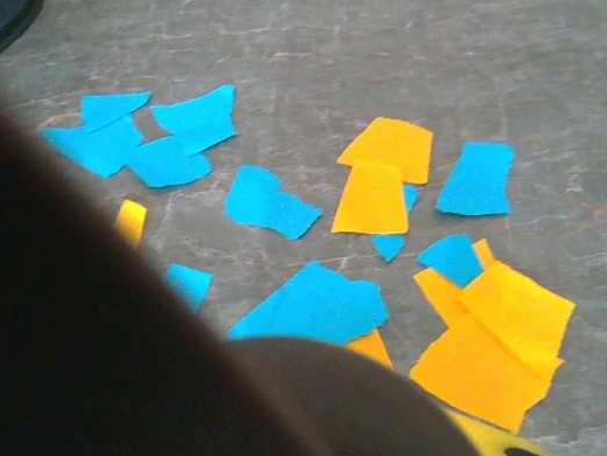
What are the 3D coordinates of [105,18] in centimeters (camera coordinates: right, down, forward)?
(-20.8, -22.0, 46.6)

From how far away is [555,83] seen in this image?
1.219 feet

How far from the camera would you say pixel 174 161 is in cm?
35.8

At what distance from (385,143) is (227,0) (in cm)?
24.7

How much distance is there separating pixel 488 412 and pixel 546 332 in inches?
2.36

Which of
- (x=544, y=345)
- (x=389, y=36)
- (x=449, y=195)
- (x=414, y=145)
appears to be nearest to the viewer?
(x=544, y=345)

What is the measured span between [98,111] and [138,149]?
65 mm

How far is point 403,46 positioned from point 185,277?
0.277 metres

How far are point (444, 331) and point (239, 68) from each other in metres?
0.283

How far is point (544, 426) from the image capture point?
24.8cm

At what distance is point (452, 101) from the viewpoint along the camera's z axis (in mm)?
370

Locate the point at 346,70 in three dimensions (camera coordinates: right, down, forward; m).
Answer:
(0.037, -0.137, 0.397)

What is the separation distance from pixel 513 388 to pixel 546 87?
0.244m

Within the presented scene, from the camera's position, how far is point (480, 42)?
40.2 cm

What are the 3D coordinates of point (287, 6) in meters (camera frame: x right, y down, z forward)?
(-0.016, -0.220, 0.451)

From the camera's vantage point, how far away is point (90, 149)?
373 mm

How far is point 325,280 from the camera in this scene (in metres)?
0.299

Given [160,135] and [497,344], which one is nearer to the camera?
[497,344]

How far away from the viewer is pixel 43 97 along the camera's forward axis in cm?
41.1

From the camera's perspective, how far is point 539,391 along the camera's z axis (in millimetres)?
257

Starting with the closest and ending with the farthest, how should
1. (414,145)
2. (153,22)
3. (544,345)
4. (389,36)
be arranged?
(544,345) → (414,145) → (389,36) → (153,22)

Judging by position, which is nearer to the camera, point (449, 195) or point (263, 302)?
point (263, 302)

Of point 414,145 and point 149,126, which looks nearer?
point 414,145
